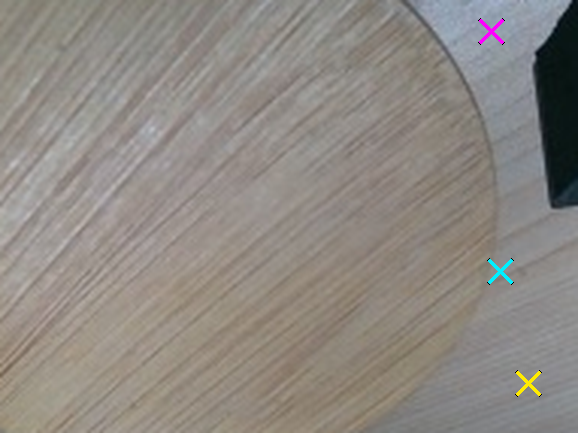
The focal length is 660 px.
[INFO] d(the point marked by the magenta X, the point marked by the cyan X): 2.4 inches
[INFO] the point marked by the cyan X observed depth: 6.7 inches
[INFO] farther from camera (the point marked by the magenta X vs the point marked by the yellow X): The point marked by the yellow X
